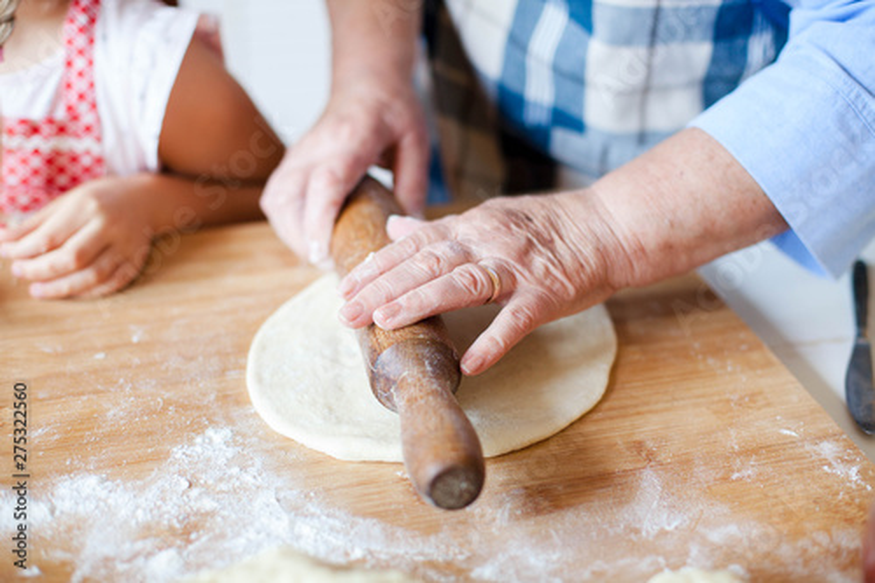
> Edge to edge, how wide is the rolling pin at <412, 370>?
5.6cm
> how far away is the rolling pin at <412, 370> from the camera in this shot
68.5cm
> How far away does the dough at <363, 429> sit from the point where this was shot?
74.4cm
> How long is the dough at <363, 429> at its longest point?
25.8cm
